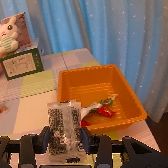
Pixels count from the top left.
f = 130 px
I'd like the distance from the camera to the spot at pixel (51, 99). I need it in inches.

18.0 in

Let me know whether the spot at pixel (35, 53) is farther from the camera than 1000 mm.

no

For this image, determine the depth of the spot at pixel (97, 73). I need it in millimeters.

493 mm

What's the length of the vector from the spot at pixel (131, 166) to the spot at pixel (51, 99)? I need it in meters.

0.429 m

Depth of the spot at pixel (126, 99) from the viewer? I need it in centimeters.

37.5 cm

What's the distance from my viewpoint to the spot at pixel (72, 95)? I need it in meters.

0.463 m

